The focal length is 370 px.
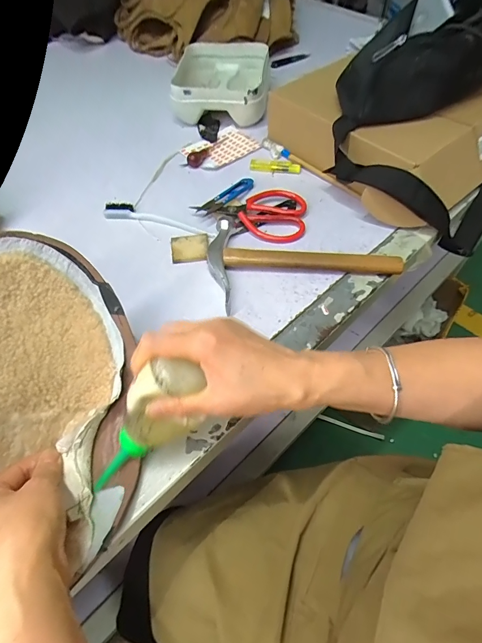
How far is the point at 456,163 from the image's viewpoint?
0.50 meters

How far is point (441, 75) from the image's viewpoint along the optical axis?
1.605 ft

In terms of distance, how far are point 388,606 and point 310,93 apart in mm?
585

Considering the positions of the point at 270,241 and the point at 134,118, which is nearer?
the point at 270,241

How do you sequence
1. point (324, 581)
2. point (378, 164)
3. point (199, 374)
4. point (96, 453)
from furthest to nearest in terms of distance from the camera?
point (378, 164), point (324, 581), point (96, 453), point (199, 374)

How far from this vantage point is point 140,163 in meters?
0.65

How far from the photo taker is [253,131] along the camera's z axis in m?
0.64

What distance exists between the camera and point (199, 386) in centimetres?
27.1

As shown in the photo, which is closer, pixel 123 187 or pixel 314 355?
pixel 314 355

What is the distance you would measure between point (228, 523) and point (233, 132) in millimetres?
611

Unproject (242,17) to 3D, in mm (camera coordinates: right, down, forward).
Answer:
(3, -624, 754)

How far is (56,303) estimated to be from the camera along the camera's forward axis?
0.32m

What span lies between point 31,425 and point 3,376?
0.05 m

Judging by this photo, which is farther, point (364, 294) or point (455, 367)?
point (364, 294)

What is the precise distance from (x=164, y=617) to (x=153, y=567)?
0.179 feet

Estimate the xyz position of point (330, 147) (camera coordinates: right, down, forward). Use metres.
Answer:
(0.126, -0.246, 0.519)

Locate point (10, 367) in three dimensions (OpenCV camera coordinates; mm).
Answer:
(-188, 38, 299)

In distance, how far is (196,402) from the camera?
0.27 meters

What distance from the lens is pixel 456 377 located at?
28.8cm

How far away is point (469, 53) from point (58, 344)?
1.907ft

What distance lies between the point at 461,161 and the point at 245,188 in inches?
11.77

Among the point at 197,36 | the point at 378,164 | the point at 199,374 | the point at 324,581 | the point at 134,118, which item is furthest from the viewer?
the point at 197,36

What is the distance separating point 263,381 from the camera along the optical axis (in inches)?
10.30
